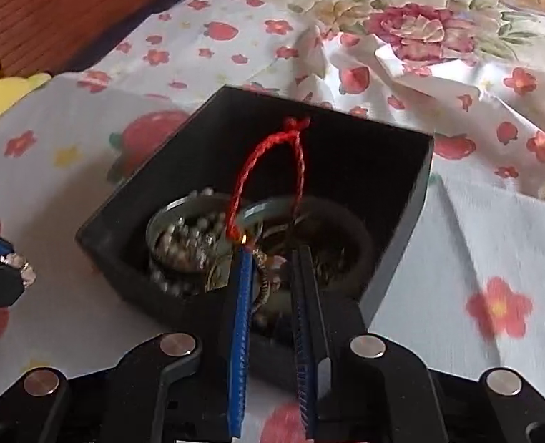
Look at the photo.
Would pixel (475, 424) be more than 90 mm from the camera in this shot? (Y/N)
N
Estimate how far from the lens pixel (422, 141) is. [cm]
20.1 cm
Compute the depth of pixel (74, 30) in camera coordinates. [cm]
91.1 cm
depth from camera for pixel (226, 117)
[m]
0.254 m
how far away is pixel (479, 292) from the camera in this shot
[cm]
20.8 cm
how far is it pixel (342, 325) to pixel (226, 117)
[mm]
186 mm
